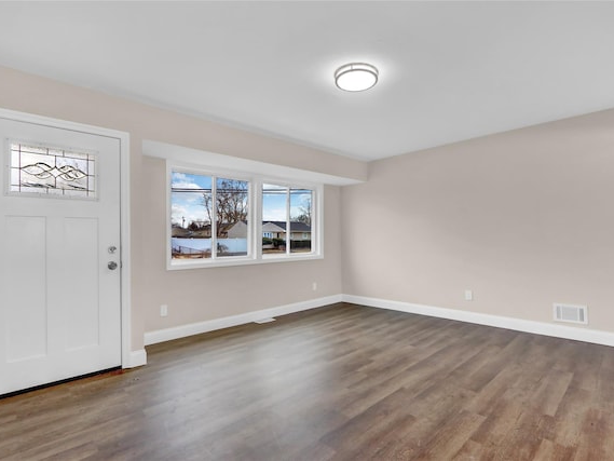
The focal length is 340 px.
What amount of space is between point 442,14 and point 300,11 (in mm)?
867

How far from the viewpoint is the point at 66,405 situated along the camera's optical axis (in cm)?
247

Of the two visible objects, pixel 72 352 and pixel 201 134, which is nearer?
pixel 72 352

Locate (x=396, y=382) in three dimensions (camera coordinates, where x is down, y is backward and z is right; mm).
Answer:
(1255, -2748, 741)

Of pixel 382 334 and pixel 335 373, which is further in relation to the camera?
pixel 382 334

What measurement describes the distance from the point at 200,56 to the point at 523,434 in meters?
3.34

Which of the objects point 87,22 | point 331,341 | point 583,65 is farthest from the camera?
point 331,341

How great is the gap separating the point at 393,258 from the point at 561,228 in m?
2.29

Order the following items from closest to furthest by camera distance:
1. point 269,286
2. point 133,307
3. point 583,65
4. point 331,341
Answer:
point 583,65, point 133,307, point 331,341, point 269,286

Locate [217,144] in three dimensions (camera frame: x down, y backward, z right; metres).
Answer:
(-0.97, -3.80, -1.01)

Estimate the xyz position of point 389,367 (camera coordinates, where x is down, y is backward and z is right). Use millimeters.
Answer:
(1258, -3061, 756)

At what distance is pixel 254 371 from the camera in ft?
9.81

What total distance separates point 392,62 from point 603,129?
9.07ft

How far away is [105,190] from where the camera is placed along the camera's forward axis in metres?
3.08

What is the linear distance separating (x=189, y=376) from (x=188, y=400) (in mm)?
435

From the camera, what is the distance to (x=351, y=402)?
243 centimetres

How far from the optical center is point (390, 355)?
3365mm

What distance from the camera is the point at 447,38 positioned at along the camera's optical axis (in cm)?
226

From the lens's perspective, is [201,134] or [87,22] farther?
[201,134]

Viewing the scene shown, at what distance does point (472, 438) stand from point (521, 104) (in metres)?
3.13

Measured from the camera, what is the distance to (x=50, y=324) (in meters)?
2.80

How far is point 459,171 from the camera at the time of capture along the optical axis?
468cm

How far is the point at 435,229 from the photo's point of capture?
4.94 m
